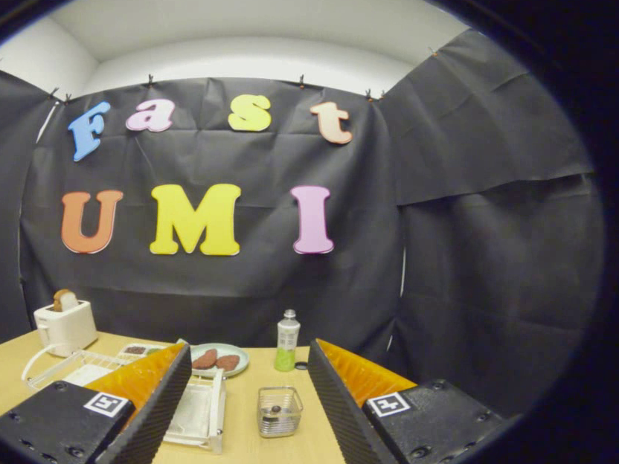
(1) Of the two, the white toaster near (66, 327) and the point at (128, 311), which is closest to the camera?
Solution: the white toaster near (66, 327)
(2) How far away from the viewer does the pale green plate near (239, 367) sit (centimeters)?
Solution: about 53.8 cm
(3) Estimate the distance that separates the white dish rack near (200, 416) and the point at (85, 375). Answer in centimeters.
Solution: about 34.0 cm
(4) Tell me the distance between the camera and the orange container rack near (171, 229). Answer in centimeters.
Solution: not in the image
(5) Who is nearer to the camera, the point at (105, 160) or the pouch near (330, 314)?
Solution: not in frame
